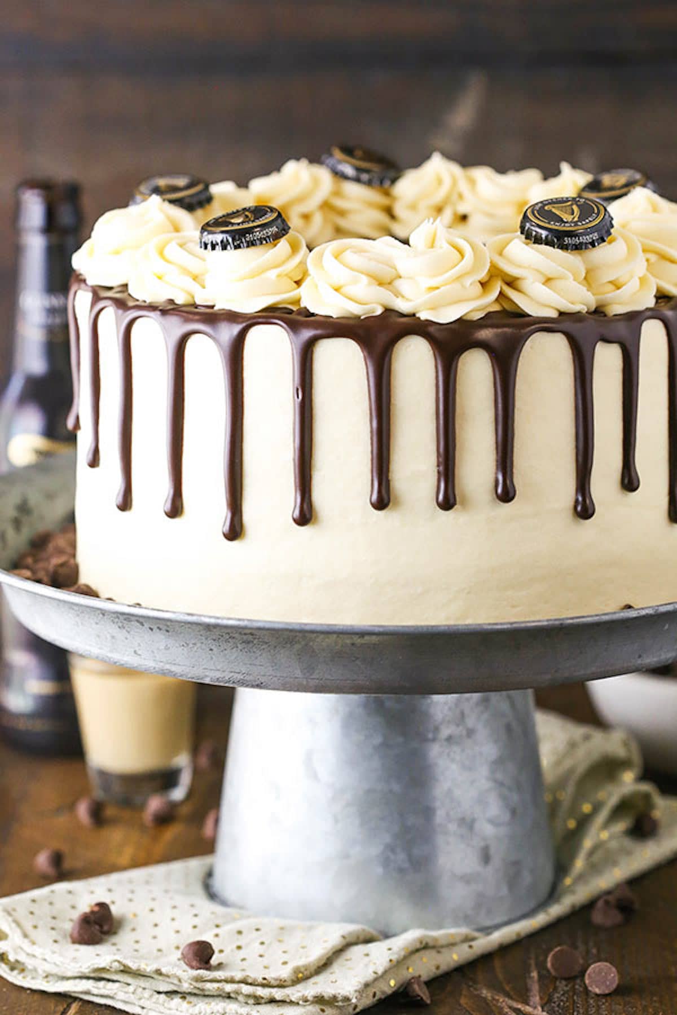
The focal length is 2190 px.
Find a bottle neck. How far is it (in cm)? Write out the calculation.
Location: (43, 300)
Opposite edges: (38, 374), (45, 233)
Size in the image = √((45 − 38)² + (374 − 233)²) = 141 px
Real size ≈ 6.4 cm
Depth = focal length × real size ÷ size in the image = 2190 × 6.4 ÷ 141 = 99.4 cm
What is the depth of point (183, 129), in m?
1.198
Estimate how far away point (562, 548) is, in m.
0.754
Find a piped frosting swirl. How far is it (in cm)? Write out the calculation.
Location: (256, 275)
Opposite edges: (196, 300), (304, 262)
Size in the image = √((304 − 196)² + (300 − 262)²) = 114 px
Real size ≈ 3.9 cm
Depth = focal length × real size ÷ size in the image = 2190 × 3.9 ÷ 114 = 74.9 cm
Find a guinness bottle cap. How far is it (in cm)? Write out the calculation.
Location: (566, 223)
Opposite edges: (520, 223), (612, 223)
Size in the image = 612 − 520 = 92 px
Real size ≈ 3.2 cm
Depth = focal length × real size ÷ size in the image = 2190 × 3.2 ÷ 92 = 76.2 cm
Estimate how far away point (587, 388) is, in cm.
74.2
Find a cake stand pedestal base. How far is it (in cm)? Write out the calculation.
Location: (385, 808)
Opposite edges: (223, 802), (546, 814)
Size in the image = √((546 − 223)² + (814 − 802)²) = 323 px
Real size ≈ 12.2 cm
Depth = focal length × real size ÷ size in the image = 2190 × 12.2 ÷ 323 = 82.7 cm
